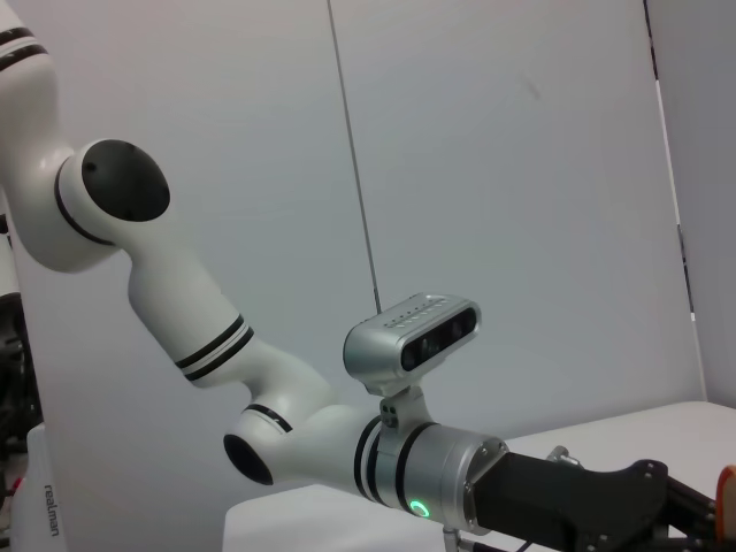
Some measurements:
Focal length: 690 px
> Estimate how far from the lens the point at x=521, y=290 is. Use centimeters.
90.2 centimeters
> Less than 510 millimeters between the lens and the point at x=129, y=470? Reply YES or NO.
NO
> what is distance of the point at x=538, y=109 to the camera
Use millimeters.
893 millimeters
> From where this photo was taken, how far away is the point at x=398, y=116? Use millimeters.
865 millimeters
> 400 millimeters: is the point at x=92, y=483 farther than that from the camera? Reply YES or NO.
YES
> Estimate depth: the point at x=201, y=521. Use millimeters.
838 millimeters
